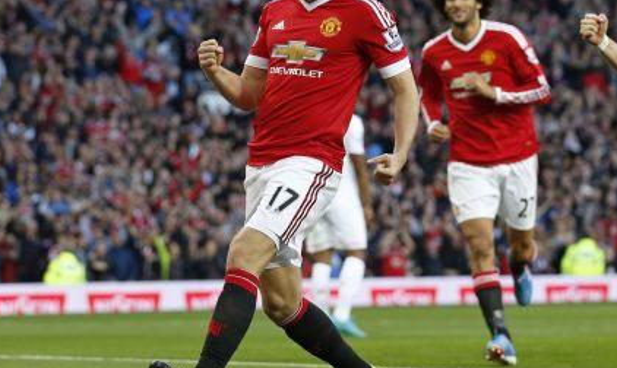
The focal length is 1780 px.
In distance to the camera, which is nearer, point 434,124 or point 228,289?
point 228,289

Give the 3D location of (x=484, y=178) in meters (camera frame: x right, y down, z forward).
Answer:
(1.44, -0.04, 14.55)

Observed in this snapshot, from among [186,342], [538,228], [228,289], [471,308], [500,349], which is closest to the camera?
[228,289]

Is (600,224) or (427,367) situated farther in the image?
(600,224)

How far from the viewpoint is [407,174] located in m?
32.5

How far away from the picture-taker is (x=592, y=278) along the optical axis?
3015 cm

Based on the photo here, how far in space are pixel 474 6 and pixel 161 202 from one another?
50.6 feet

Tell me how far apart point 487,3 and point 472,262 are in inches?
86.2

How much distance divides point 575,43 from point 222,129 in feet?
30.1

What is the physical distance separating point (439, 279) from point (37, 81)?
750 centimetres

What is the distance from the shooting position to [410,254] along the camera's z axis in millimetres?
30982

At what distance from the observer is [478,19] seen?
1478cm

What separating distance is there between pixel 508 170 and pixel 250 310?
20.1ft

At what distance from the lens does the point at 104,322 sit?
77.6 feet

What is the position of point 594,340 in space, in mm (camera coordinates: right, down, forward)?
(2758, 1518, 17161)

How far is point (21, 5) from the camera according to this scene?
3125 centimetres

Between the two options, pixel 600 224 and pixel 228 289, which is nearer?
pixel 228 289

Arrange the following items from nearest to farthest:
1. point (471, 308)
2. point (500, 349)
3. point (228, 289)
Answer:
1. point (228, 289)
2. point (500, 349)
3. point (471, 308)

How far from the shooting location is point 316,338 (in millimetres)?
9456

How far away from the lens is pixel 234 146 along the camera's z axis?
31.5 metres

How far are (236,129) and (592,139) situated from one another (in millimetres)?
7367

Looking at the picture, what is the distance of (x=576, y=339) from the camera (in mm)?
17525

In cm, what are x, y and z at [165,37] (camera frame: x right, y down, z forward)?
(-264, -272, 3307)
